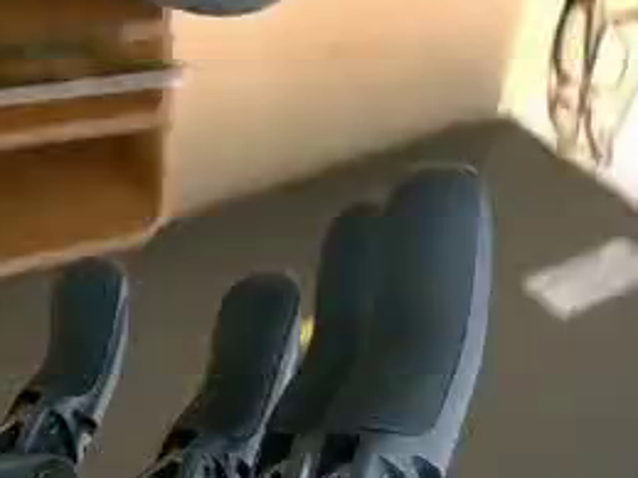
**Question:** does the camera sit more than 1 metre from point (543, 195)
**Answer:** No

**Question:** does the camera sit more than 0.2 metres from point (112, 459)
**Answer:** Yes

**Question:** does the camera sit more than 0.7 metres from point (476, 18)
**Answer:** No

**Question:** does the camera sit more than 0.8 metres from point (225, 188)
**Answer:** No

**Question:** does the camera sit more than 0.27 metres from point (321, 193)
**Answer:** Yes

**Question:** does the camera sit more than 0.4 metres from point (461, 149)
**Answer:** Yes

